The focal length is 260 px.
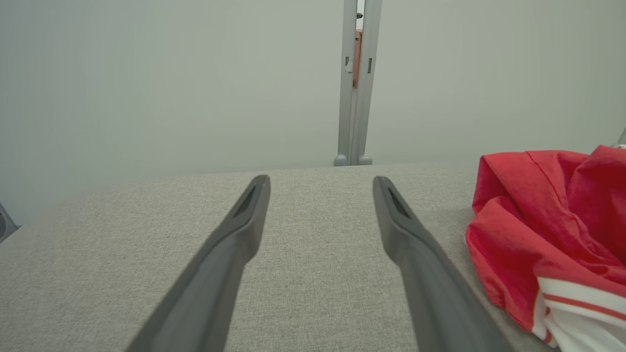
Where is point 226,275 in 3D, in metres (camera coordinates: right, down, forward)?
(-0.023, 0.026, 0.068)

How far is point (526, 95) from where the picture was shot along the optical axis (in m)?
0.684

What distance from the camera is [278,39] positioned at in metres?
0.569

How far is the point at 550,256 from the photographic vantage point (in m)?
0.163

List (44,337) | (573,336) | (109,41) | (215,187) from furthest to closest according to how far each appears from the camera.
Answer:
(109,41)
(215,187)
(44,337)
(573,336)

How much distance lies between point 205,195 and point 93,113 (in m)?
0.497

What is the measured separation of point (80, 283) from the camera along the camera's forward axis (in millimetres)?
222

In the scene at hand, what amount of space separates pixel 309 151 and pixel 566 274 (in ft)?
1.973

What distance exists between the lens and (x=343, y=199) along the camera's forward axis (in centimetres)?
32.3

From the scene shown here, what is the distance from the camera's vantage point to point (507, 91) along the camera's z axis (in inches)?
26.43

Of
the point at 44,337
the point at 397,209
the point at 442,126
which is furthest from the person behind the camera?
the point at 442,126

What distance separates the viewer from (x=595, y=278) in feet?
0.490

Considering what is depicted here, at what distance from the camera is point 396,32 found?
576 mm

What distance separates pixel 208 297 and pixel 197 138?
67.1cm

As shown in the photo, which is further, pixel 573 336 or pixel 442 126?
pixel 442 126

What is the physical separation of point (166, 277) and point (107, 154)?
1.991 ft

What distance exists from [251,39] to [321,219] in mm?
472

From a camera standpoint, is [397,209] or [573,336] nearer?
[397,209]

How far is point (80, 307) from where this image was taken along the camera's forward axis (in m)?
0.202

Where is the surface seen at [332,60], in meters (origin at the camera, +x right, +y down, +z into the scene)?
(0.046, -0.276, 0.605)

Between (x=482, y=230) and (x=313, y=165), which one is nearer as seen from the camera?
(x=482, y=230)

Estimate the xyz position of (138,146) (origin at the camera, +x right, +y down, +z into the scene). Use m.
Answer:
(-0.451, -0.077, 0.651)

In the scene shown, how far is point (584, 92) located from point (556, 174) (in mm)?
804
